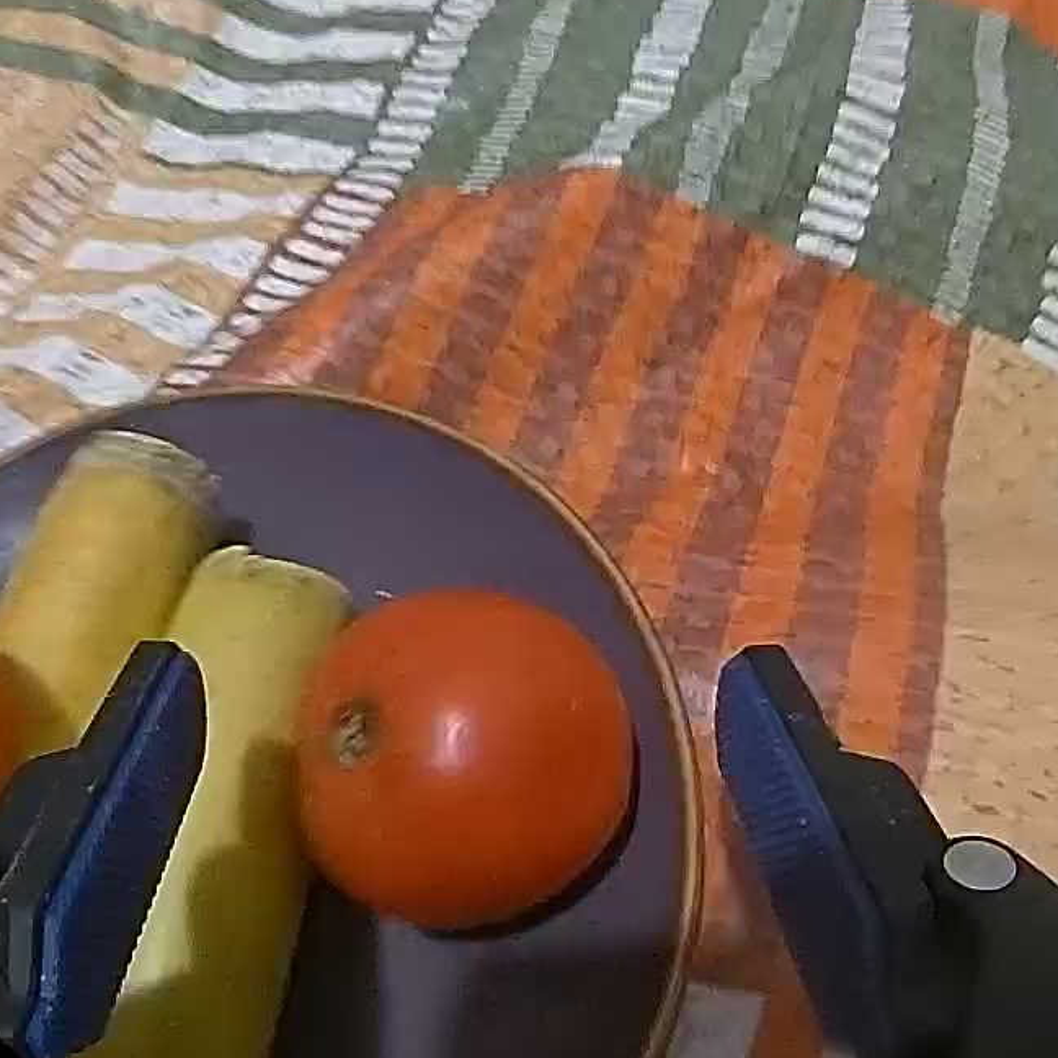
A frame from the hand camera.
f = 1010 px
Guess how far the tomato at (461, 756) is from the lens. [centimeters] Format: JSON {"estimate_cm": 12.6}
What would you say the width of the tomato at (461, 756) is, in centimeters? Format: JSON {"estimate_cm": 4.8}
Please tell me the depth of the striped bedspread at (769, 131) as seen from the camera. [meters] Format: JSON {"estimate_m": 0.245}
